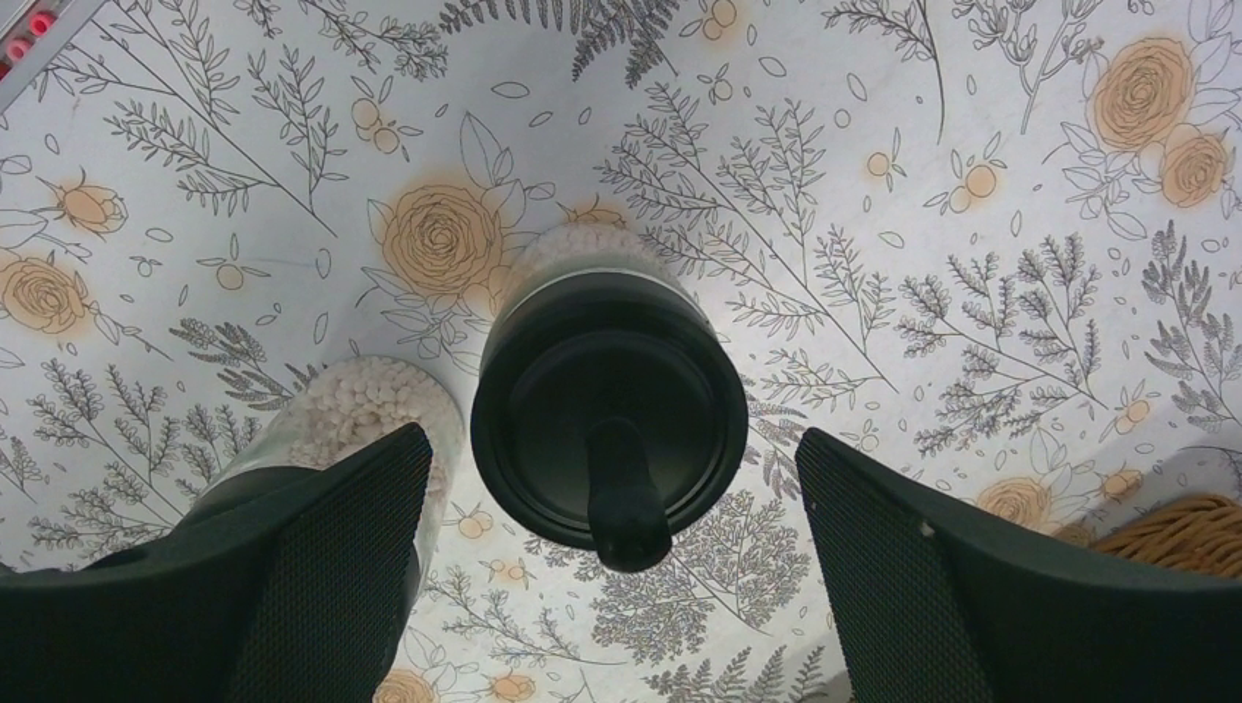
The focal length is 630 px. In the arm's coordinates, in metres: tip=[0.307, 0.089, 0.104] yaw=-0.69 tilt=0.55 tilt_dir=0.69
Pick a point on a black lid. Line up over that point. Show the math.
Black lid: pixel (610, 402)
Going straight down, the gripper lands at: (614, 437)
Gap right in the picture ≈ -0.002 m
Gap up in the picture ≈ 0.014 m
Picture right, in the arm's axes = (cos(yaw), sin(yaw)) = (cos(-0.69), sin(-0.69)) = (0.771, -0.637)
Picture up, in the arm's axes = (-sin(yaw), cos(yaw)) = (0.637, 0.771)
Move = gap right × picture right + gap up × picture up = -0.002 × (0.771, -0.637) + 0.014 × (0.637, 0.771) = (0.007, 0.012) m
Goal = tip + move = (0.307, 0.089) + (0.007, 0.012) = (0.314, 0.101) m
Distance to move = √(0.007² + 0.012²) = 0.014 m
Lined up to begin with (within 0.02 m)? 0.014 < 0.02, so yes
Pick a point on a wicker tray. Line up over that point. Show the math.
Wicker tray: pixel (1188, 538)
Going straight down, the gripper lands at: (614, 437)
Gap right in the picture ≈ 0.268 m
Gap up in the picture ≈ -0.102 m
Picture right, in the arm's axes = (cos(yaw), sin(yaw)) = (cos(-0.69), sin(-0.69)) = (0.771, -0.637)
Picture up, in the arm's axes = (-sin(yaw), cos(yaw)) = (0.637, 0.771)
Move = gap right × picture right + gap up × picture up = 0.268 × (0.771, -0.637) + (-0.102) × (0.637, 0.771) = (0.142, -0.249) m
Goal = tip + move = (0.307, 0.089) + (0.142, -0.249) = (0.449, -0.160) m
Distance to move = √(0.142² + (-0.249)²) = 0.287 m
Lined up to begin with (within 0.02 m)? 0.287 ≥ 0.02, so no
